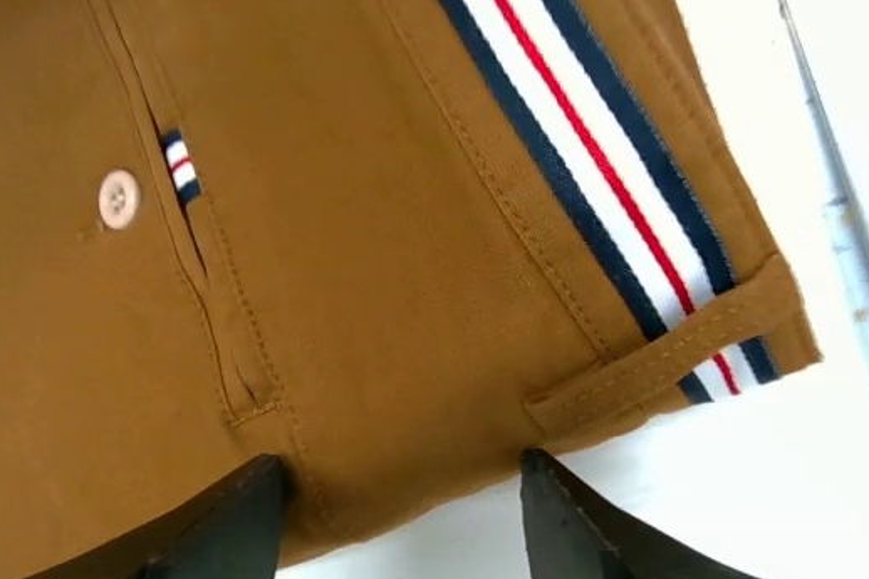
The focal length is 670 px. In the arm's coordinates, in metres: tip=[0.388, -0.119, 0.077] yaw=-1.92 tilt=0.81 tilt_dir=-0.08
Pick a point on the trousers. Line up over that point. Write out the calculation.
Trousers: at (391, 232)
Spot straight below the gripper: (402, 466)
Error right in the image ≈ 0.002 m
Error up in the image ≈ 0.051 m
Image right, in the arm's axes = (cos(yaw), sin(yaw)) = (cos(-1.92), sin(-1.92)) = (-0.342, -0.940)
Image up, in the arm's axes = (-sin(yaw), cos(yaw)) = (0.940, -0.342)
Move = error right · image right + error up · image up = 0.002 · (-0.342, -0.940) + 0.051 · (0.940, -0.342) = (0.047, -0.019) m
Goal = tip + move = (0.388, -0.119) + (0.047, -0.019) = (0.435, -0.138) m
Length of the move = √(0.047² + (-0.019)²) = 0.051 m
Lined up before moving (within 0.02 m)? 0.051 ≥ 0.02, so no
